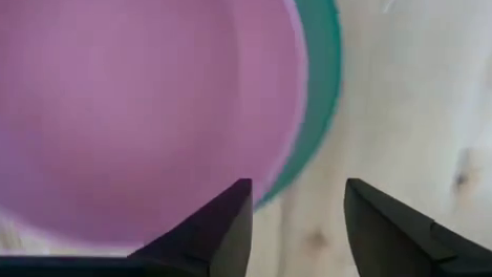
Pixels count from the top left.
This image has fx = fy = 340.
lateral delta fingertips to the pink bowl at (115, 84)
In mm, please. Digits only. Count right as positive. -105
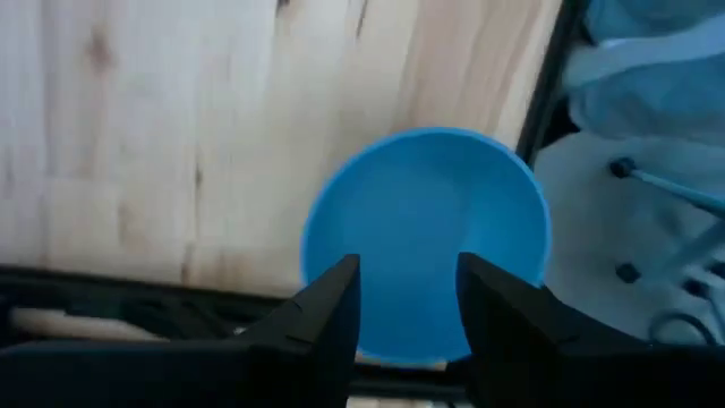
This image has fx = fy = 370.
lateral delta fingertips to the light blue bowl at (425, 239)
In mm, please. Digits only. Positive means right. 35
